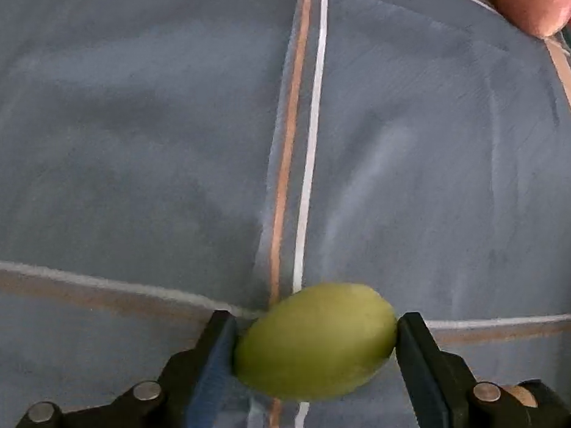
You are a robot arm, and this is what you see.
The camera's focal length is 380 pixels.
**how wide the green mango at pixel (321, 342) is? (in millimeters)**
48 millimetres

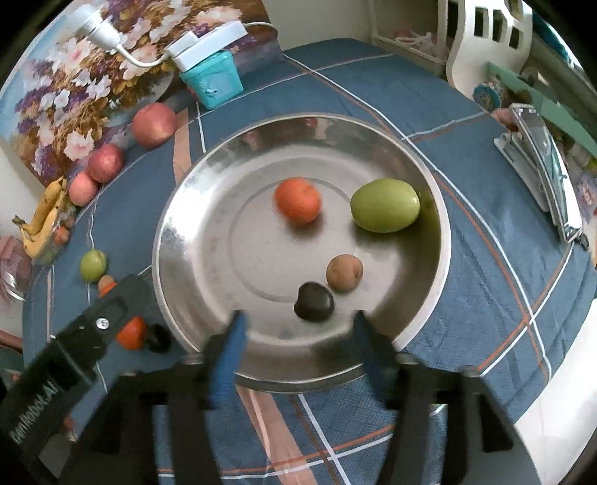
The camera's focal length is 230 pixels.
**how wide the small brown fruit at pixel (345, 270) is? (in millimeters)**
24 millimetres

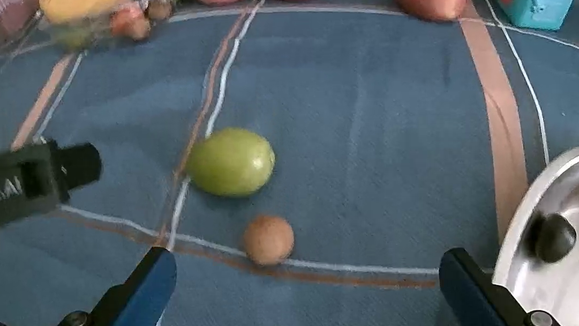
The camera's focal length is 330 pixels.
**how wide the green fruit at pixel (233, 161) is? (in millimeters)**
46 millimetres

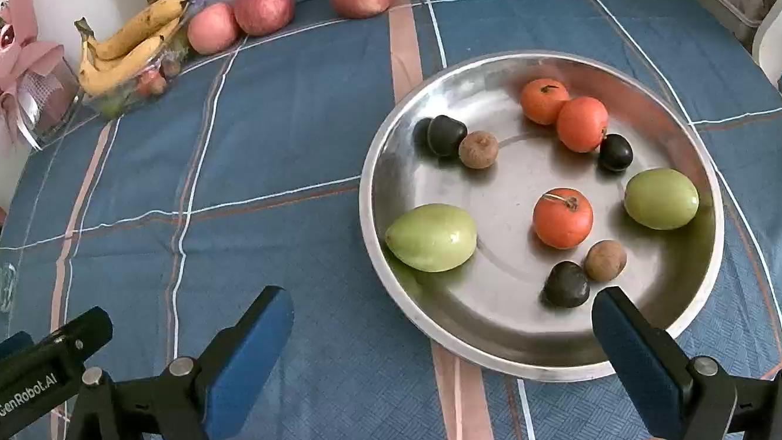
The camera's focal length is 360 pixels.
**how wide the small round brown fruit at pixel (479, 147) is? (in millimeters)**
26 millimetres

